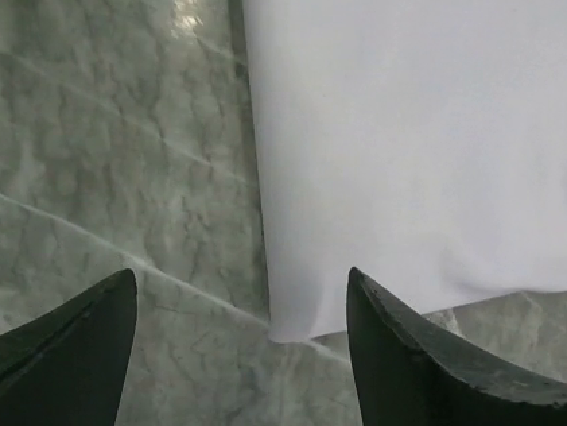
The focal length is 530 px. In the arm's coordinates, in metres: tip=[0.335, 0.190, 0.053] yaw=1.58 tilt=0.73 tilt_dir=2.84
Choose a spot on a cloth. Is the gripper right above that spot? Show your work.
Cloth: at (463, 58)
Where the gripper would land: (214, 251)
Gap right in the picture ≈ 0.091 m
Gap up in the picture ≈ 0.066 m
Picture right, in the arm's axes = (cos(yaw), sin(yaw)) = (cos(1.58), sin(1.58)) = (-0.009, 1.000)
Picture up, in the arm's axes = (-sin(yaw), cos(yaw)) = (-1.000, -0.009)
Move = gap right × picture right + gap up × picture up = 0.091 × (-0.009, 1.000) + 0.066 × (-1.000, -0.009) = (-0.067, 0.090) m
New position = tip + move = (0.335, 0.190) + (-0.067, 0.090) = (0.268, 0.280) m
Distance to move = √((-0.067)² + 0.090²) = 0.112 m
Lined up (within 0.02 m)? 0.112 ≥ 0.02, so no
